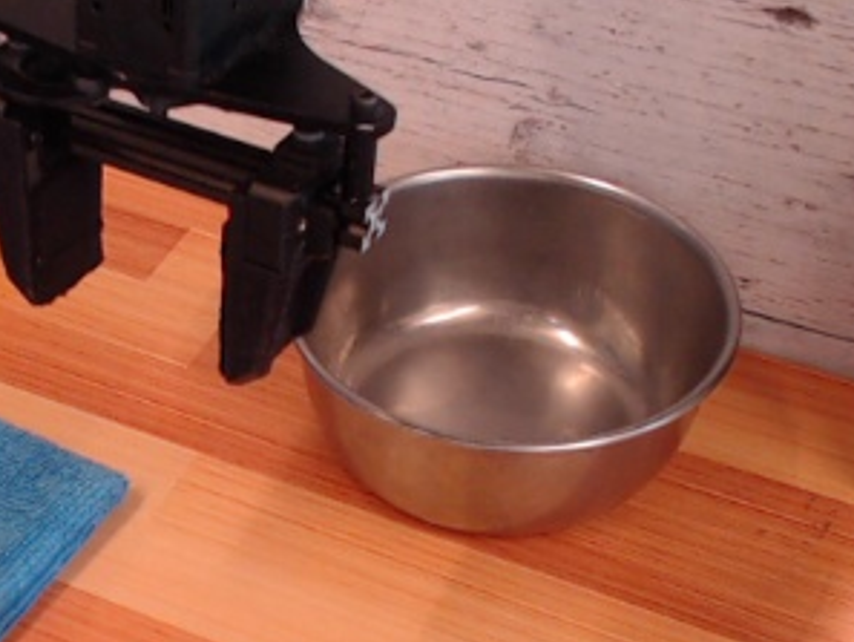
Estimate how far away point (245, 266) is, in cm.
35.3
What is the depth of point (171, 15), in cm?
33.1
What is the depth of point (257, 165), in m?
0.353
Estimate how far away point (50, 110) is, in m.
0.370
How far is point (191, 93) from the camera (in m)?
0.340
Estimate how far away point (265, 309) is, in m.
0.357
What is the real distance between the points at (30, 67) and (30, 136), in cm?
1.4
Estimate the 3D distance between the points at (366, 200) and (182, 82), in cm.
4.3
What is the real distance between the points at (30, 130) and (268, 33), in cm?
5.4
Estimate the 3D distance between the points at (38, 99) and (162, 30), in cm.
4.6
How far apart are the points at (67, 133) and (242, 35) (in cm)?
4.6
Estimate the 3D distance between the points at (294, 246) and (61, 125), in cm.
6.2
